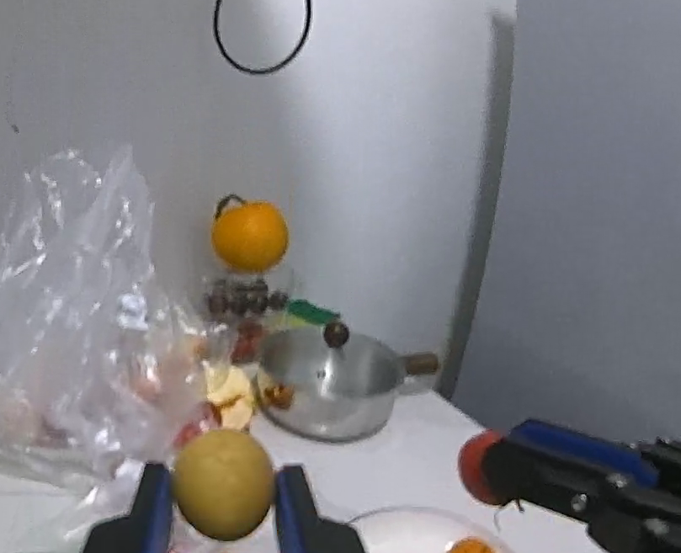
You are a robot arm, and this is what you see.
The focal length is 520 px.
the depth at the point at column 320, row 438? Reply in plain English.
The depth is 20.8 in.
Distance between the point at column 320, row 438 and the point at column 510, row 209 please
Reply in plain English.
It comes to 17.0 in.
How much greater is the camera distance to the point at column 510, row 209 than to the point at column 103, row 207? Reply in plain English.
13.8 in.
